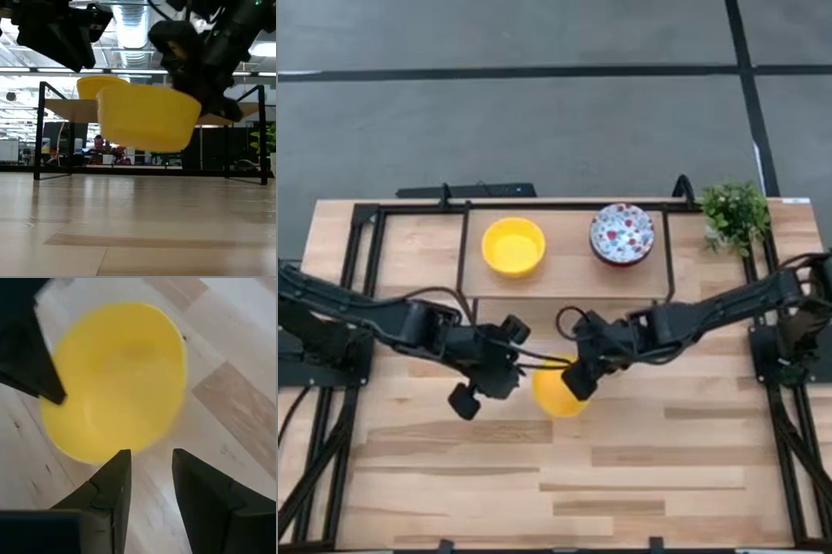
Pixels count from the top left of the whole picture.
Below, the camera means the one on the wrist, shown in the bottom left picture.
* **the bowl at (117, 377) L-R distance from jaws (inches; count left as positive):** 0.9
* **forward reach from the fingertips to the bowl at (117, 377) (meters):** 0.119
